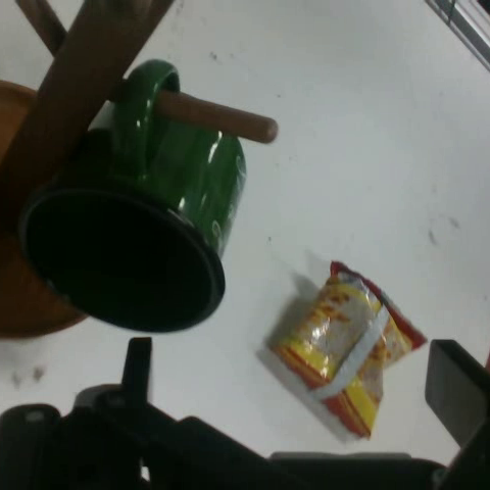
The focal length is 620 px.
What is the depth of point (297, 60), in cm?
50.3
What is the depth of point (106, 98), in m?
0.220
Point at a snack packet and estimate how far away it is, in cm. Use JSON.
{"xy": [343, 353], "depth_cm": 37.9}
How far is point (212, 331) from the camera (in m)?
0.368
